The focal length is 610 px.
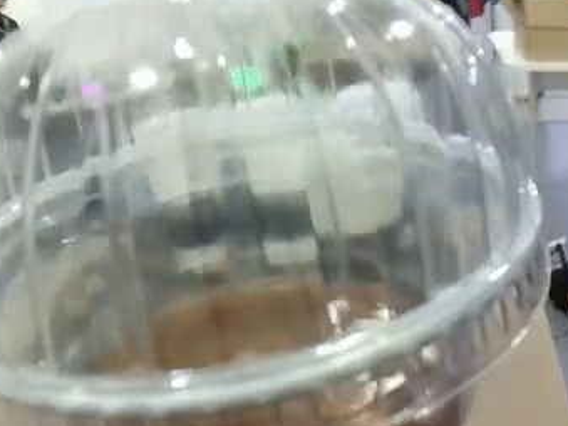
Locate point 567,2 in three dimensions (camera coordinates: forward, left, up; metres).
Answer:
(1.372, -0.707, 0.552)

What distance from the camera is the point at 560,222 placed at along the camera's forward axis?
249.0cm

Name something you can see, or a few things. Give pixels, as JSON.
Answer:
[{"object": "held dome-lidded cup", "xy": [237, 326]}]

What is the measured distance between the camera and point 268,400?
0.066 m

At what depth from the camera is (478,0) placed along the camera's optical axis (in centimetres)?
366.0

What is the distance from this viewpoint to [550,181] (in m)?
2.912

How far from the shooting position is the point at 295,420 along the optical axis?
0.067m

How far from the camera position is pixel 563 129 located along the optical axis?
3651mm

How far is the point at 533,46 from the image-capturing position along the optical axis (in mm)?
1443

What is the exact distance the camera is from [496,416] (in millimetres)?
394
